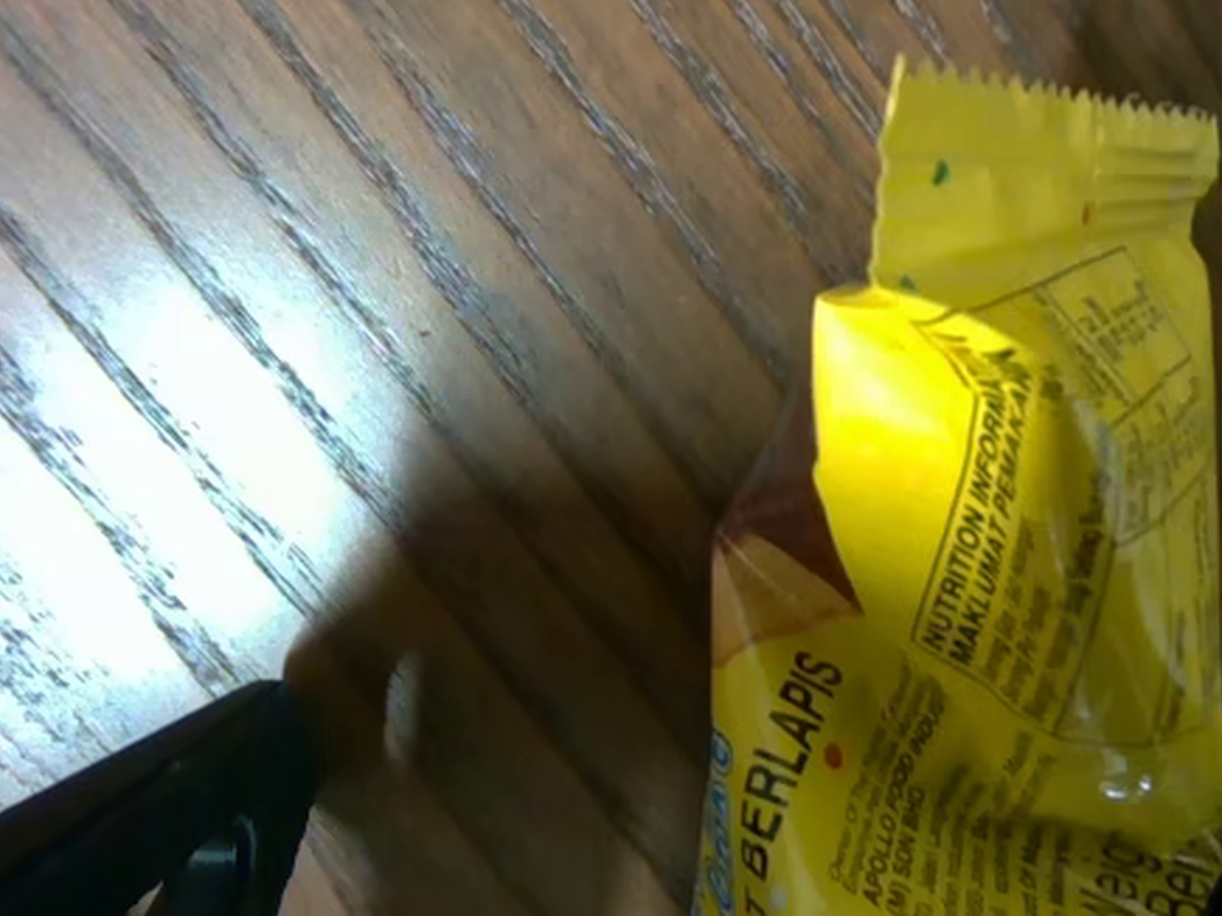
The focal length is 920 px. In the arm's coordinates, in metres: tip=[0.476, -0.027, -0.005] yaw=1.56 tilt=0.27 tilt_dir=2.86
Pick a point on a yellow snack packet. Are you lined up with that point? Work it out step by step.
Yellow snack packet: at (973, 701)
Spot straight below the gripper: (716, 733)
Offset right in the picture ≈ 0.019 m
Offset up in the picture ≈ 0.017 m
Picture right, in the arm's axes = (cos(yaw), sin(yaw)) = (cos(1.56), sin(1.56)) = (0.011, 1.000)
Picture up, in the arm's axes = (-sin(yaw), cos(yaw)) = (-1.000, 0.011)
Move = offset right * picture right + offset up * picture up = 0.019 * (0.011, 1.000) + 0.017 * (-1.000, 0.011) = (-0.017, 0.019) m
New position = tip + move = (0.476, -0.027) + (-0.017, 0.019) = (0.459, -0.008) m
Length of the move = sqrt((-0.017)^2 + 0.019^2) = 0.025 m
Lined up (within 0.02 m)? 0.025 >= 0.02, so no
